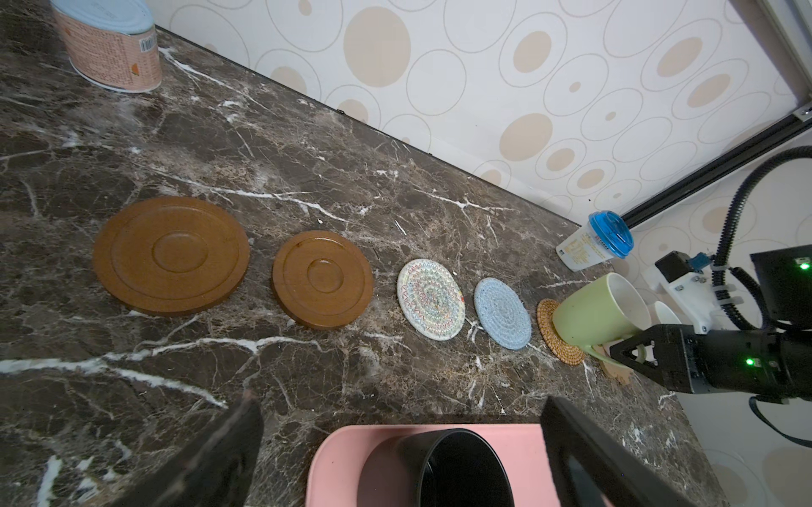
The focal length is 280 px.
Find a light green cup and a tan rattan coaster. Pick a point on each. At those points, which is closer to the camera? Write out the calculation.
Light green cup: pixel (597, 314), depth ≈ 39.6 cm
Tan rattan coaster: pixel (552, 337), depth ≈ 45.9 cm
Compare the depths: 39.6 < 45.9
Closer: light green cup
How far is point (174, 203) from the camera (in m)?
0.268
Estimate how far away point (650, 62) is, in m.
0.478
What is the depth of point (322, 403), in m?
0.258
